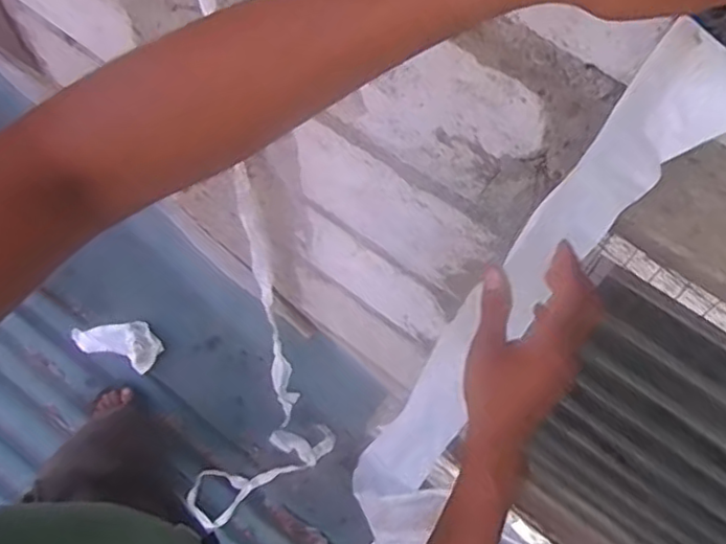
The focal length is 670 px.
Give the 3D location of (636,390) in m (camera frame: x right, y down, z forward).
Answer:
(0.431, 0.187, 1.059)

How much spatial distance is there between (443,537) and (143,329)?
3.645 ft

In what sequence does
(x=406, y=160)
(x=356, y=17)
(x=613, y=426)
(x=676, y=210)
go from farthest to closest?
(x=613, y=426)
(x=406, y=160)
(x=676, y=210)
(x=356, y=17)

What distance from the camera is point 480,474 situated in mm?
465

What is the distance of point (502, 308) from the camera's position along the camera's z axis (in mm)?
469

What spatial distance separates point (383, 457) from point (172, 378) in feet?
2.290

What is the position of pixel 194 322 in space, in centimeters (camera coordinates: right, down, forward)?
(-36.6, 11.0, 145.8)

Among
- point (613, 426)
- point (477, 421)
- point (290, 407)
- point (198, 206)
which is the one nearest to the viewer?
point (477, 421)

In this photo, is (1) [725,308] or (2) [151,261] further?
(2) [151,261]

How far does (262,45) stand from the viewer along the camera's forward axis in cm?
29.2

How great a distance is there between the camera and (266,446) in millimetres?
1439

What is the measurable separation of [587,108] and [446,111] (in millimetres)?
147

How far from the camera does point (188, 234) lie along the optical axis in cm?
140.1

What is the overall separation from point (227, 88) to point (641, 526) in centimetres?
117.6

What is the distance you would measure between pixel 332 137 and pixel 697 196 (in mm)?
427

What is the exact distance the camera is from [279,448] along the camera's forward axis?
1.436 m

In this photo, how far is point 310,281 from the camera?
4.033 feet

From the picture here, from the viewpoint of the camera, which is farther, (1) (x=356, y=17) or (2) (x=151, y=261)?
(2) (x=151, y=261)

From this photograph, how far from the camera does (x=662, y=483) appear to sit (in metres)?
1.104

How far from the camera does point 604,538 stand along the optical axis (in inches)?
49.64

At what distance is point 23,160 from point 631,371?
3.149ft

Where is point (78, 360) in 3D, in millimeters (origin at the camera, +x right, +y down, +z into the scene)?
(-589, 183, 1395)

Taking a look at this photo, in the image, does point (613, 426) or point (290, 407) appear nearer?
point (613, 426)
